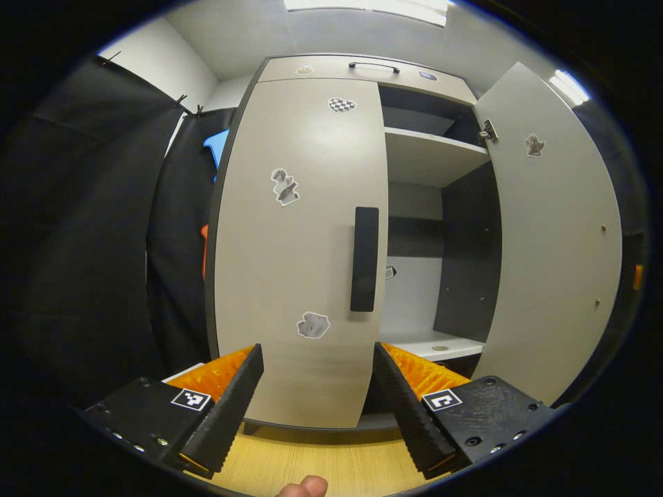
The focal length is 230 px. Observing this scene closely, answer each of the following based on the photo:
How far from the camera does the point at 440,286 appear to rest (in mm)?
592

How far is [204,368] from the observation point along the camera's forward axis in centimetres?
9.3

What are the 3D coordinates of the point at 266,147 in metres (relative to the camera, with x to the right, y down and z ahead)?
(-0.099, -0.178, 0.299)

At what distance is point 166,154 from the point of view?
705 millimetres

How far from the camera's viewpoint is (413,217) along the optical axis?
23.58 inches

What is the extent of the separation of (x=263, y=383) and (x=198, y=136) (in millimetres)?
1067

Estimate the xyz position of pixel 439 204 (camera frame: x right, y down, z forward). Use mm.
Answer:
(324, -149, 594)

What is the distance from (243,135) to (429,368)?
0.403m

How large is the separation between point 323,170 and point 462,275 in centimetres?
43.8

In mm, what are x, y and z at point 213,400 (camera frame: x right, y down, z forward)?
(-51, 76, 64)

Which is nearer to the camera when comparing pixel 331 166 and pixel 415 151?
pixel 331 166

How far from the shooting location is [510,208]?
0.298 metres

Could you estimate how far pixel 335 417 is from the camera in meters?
0.286

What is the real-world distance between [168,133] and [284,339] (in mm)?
1037

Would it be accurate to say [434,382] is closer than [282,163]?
Yes

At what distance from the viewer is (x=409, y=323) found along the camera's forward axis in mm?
601

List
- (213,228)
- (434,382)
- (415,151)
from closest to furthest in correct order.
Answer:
(434,382), (213,228), (415,151)

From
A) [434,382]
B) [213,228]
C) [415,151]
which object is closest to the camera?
[434,382]

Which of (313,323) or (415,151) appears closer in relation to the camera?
(313,323)

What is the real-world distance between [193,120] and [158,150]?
11.08 inches

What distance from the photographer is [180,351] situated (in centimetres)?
67.0

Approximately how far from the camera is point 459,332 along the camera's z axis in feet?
1.500

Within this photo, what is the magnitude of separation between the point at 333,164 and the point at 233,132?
0.186 meters
